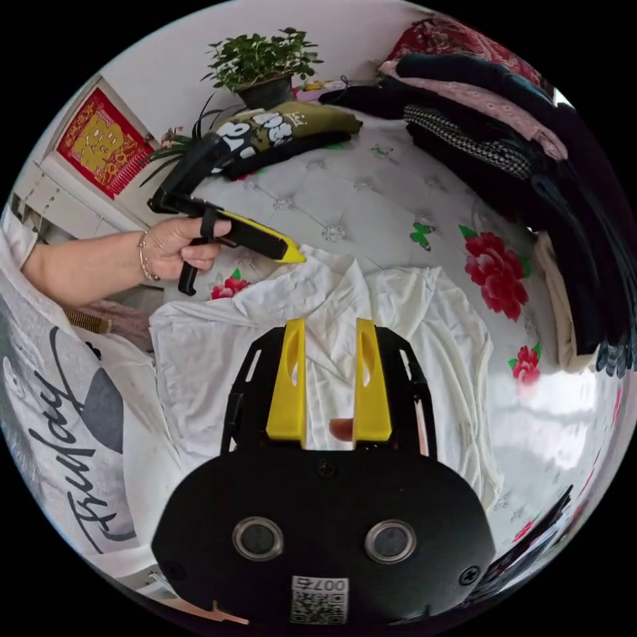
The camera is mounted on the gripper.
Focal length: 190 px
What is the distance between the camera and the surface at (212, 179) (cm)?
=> 36.9 centimeters
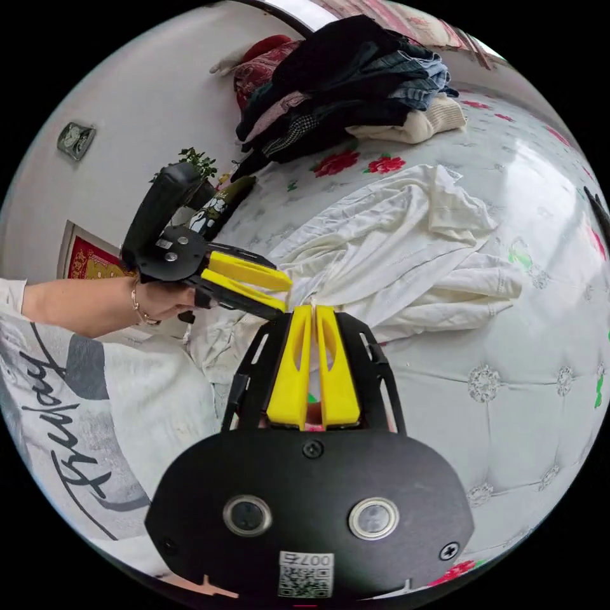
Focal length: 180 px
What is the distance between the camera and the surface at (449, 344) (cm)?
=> 15.2 centimeters
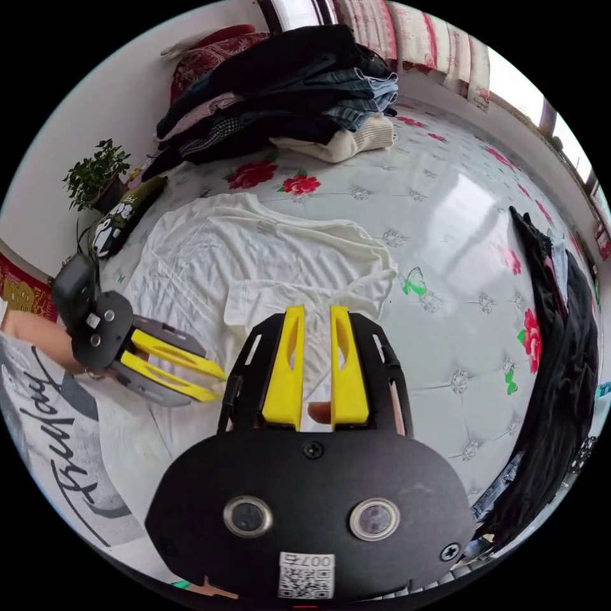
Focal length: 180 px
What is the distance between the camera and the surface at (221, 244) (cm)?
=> 33.4 centimeters
